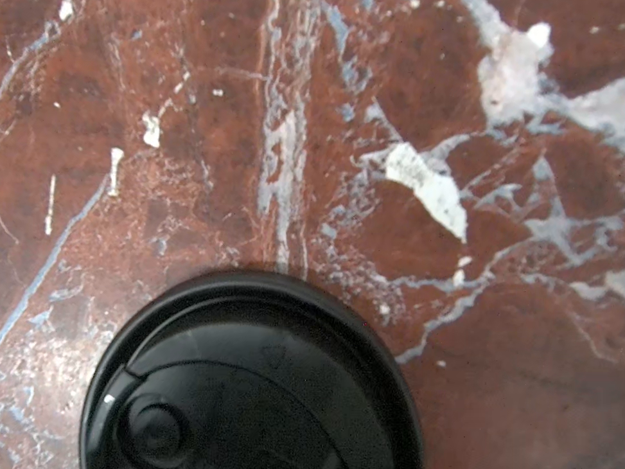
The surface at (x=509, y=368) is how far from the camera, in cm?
12 cm
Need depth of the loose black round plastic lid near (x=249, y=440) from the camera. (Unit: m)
0.10 m
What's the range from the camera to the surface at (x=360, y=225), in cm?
12 cm
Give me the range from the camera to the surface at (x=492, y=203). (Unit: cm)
12 cm
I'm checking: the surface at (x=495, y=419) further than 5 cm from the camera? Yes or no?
Yes
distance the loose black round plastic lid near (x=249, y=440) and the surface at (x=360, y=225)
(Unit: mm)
57 mm
